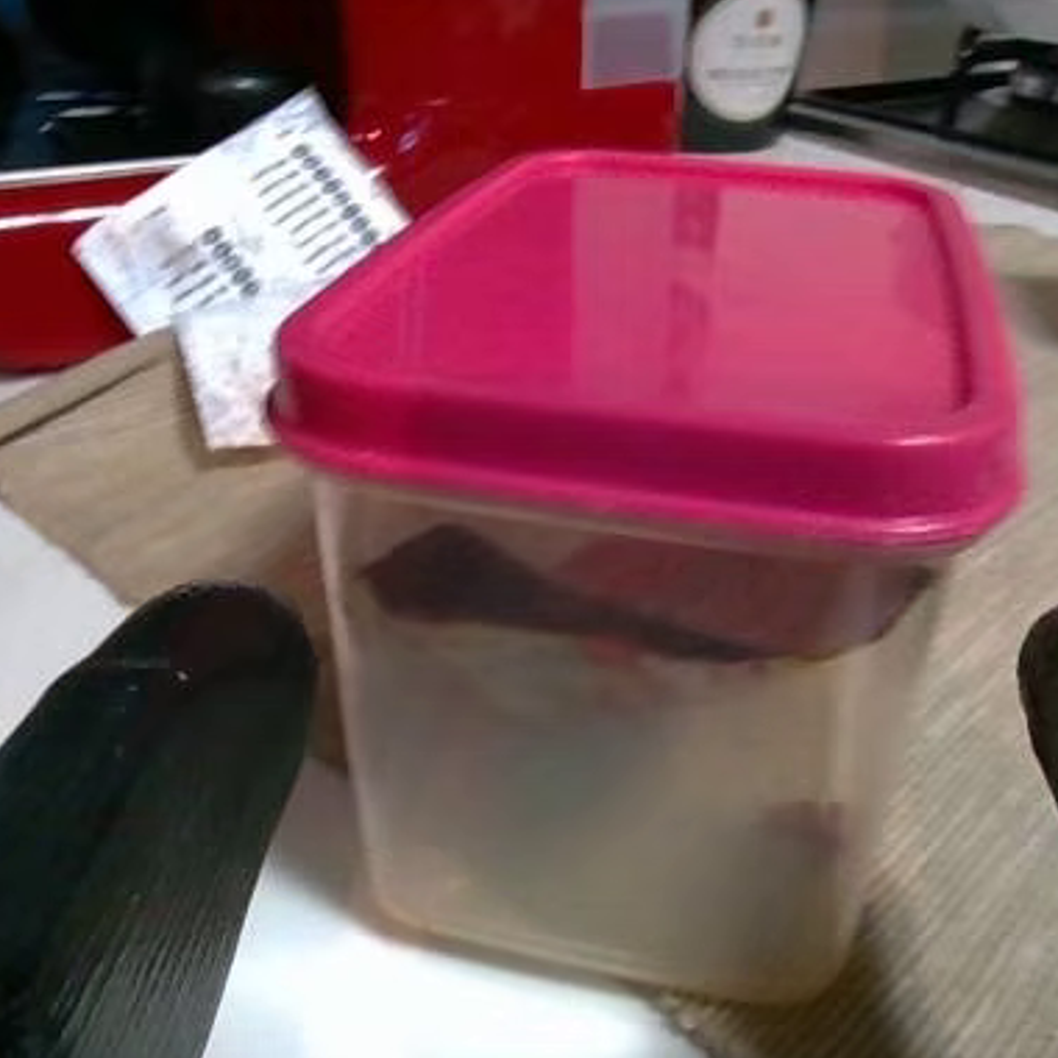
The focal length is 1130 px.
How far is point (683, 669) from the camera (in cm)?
10.0
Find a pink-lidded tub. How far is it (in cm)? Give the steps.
Pixel: (644, 549)
Endpoints: (322, 541), (938, 599)
Span in the image = sqrt((938 - 322)^2 + (599 - 541)^2) = 619 px
Actual span: about 5.4 cm
Distance = focal length * actual span / span in the image = 1130 * 5.4 / 619 = 9.9 cm
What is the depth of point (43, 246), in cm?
25.3
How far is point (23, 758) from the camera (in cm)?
6.7
